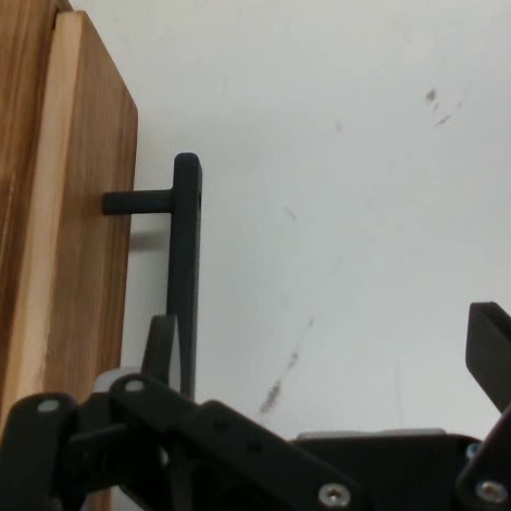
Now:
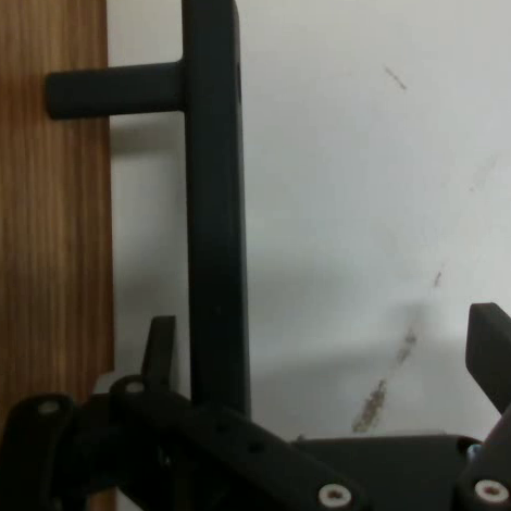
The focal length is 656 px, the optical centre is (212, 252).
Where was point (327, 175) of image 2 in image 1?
[252, 263]
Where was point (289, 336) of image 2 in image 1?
[225, 353]
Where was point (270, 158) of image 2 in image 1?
[220, 252]
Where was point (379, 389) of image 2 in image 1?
[277, 385]
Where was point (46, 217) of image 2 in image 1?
[96, 262]
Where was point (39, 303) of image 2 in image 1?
[89, 302]
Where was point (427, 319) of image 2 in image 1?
[304, 344]
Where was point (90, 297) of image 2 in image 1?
[111, 317]
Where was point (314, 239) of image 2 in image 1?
[243, 298]
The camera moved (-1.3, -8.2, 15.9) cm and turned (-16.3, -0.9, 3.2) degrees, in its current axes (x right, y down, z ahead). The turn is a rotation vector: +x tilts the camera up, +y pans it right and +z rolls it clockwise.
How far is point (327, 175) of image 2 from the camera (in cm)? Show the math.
In image 1: (252, 263)
Lens distortion: small
Without the rotation = (252, 263) rotated by (16.3, 0.9, -3.2) degrees = (259, 69)
Parallax in y = 69 - 175 = -106 px
Pixels from centre = 69 - 252 = -183 px
Depth = (focal length × move down - pixels from centre × move ahead) / parallax = (656 × (-8.2) - (-183) × 15.9) / (-106) = (-5379.2 - (-2909.7)) / (-106) = -2469.5 / (-106) = 23.3 cm
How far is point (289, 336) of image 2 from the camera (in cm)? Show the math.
In image 1: (225, 353)
Lens distortion: small
Without the rotation = (225, 353) rotated by (16.3, 0.9, -3.2) degrees = (236, 164)
Parallax in y = 164 - 336 = -172 px
Pixels from centre = 164 - 252 = -88 px
Depth = (focal length × move down - pixels from centre × move ahead) / parallax = (656 × (-8.2) - (-88) × 15.9) / (-172) = (-5379.2 - (-1399.2)) / (-172) = -3980 / (-172) = 23.1 cm
